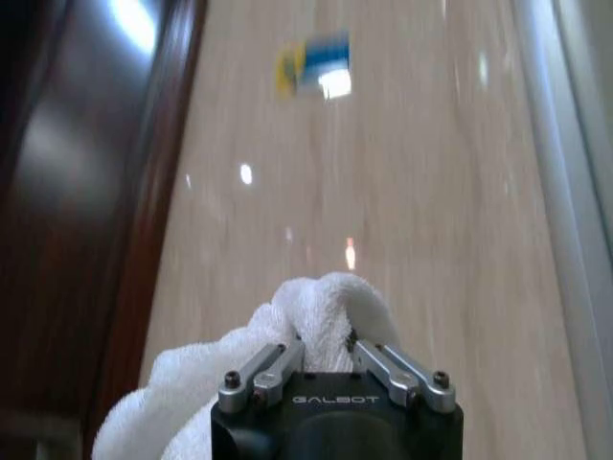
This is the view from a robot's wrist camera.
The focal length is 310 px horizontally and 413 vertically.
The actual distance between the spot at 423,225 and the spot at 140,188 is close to 390 millimetres.
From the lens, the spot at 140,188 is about 448 millimetres away.
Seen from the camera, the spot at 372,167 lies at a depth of 393 millimetres.
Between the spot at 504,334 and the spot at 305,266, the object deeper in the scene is the spot at 305,266.
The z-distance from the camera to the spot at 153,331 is 423 millimetres.
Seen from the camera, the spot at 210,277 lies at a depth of 423 millimetres.
